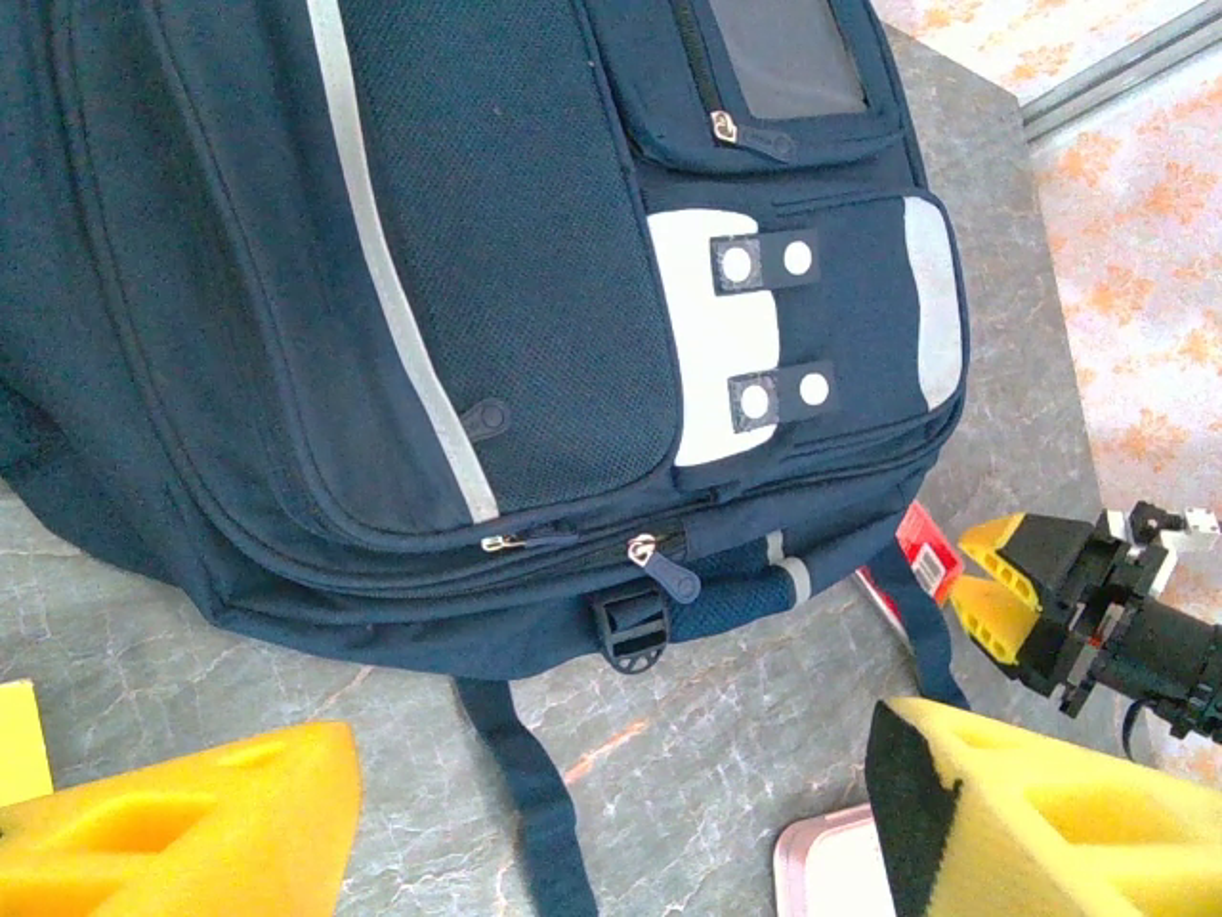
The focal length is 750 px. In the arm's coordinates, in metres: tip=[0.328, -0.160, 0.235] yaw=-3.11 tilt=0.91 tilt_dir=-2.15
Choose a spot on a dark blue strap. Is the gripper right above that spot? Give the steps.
Dark blue strap: pixel (566, 883)
Where the gripper would land: (254, 684)
Offset right in the picture: about 0.130 m
Offset up in the picture: about -0.085 m
Picture right, in the arm's axes = (cos(yaw), sin(yaw)) = (cos(-3.11), sin(-3.11)) = (-1.000, -0.032)
Picture up, in the arm's axes = (-sin(yaw), cos(yaw)) = (0.032, -1.000)
Move = offset right * picture right + offset up * picture up = 0.130 * (-1.000, -0.032) + (-0.085) * (0.032, -1.000) = (-0.133, 0.081) m
Target = tip + move = (0.328, -0.160) + (-0.133, 0.081) = (0.195, -0.079) m
Distance to move = sqrt((-0.133)^2 + 0.081^2) = 0.156 m
Lined up (within 0.02 m)? 0.156 >= 0.02, so no
